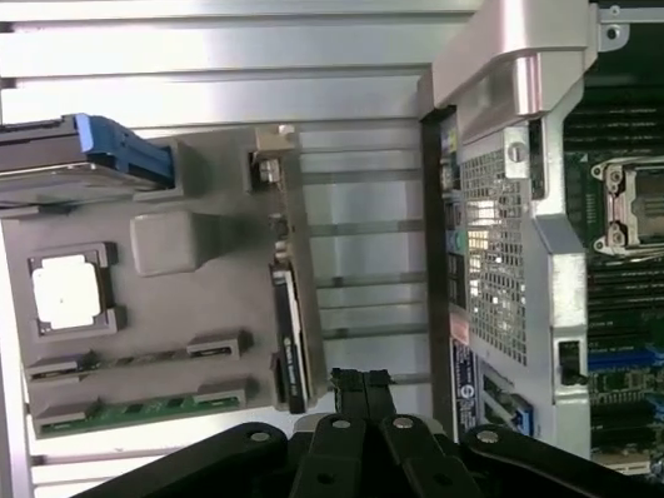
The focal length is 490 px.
- the spot at pixel x=655, y=54 vs the spot at pixel x=246, y=319 nearer: spot at pixel x=655, y=54
- the spot at pixel x=246, y=319 to the spot at pixel x=659, y=26 dist (millimetres): 302
- the spot at pixel x=158, y=79 depth from viewpoint (millimetres): 364
- nearest pick (the spot at pixel x=106, y=404, the spot at pixel x=659, y=26): spot at pixel x=659, y=26
- camera-to-spot at pixel x=658, y=109 distance (millimetres): 365
- the spot at pixel x=85, y=257 distance to camera (millimetres): 348
